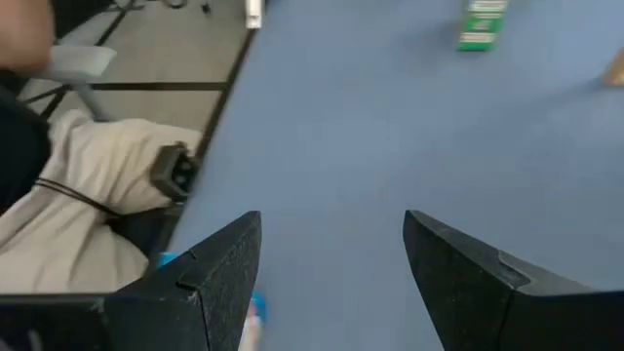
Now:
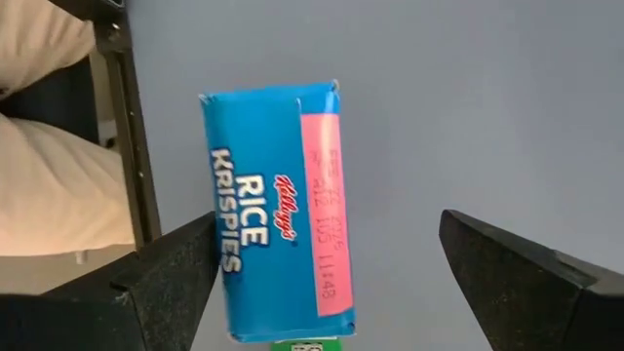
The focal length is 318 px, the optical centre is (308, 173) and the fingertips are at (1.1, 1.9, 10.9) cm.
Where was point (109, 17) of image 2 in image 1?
[178, 198]
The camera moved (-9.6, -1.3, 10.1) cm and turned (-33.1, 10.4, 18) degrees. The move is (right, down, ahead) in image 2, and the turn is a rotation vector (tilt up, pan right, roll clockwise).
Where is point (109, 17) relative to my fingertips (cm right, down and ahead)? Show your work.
Match in image 1: (178, 198)
Lens distortion: small, but the parallax is too slight for a reliable depth
Depth by eye ≈ 19.8 cm
Right of the camera ≈ -12.6 cm
Down from the camera ≈ -9.9 cm
From the fingertips = (right, down, depth) - fingertips = (-12.6, -9.9, 19.8) - (1.1, 1.9, 10.9) = (-13.7, -11.8, 8.9) cm
Would closing now pinch that exact spot? no
